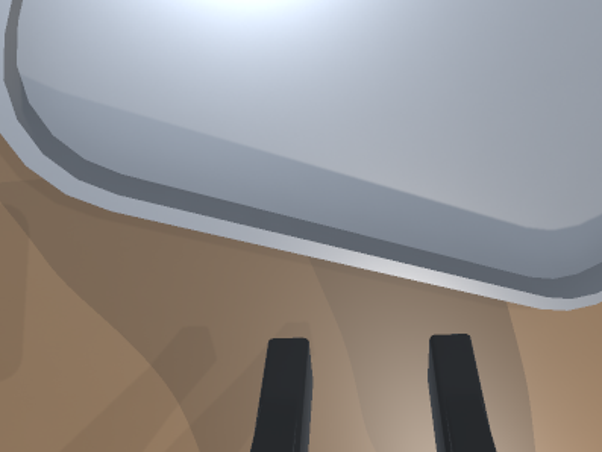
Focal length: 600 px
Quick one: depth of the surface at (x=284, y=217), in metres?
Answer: Close to 0.162 metres.
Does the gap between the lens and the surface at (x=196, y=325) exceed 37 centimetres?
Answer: no
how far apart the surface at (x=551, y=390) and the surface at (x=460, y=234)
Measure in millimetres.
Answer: My estimate is 90 millimetres.
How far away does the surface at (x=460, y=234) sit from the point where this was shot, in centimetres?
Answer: Somewhere near 17.6 centimetres.
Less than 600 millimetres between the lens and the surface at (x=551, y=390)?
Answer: yes
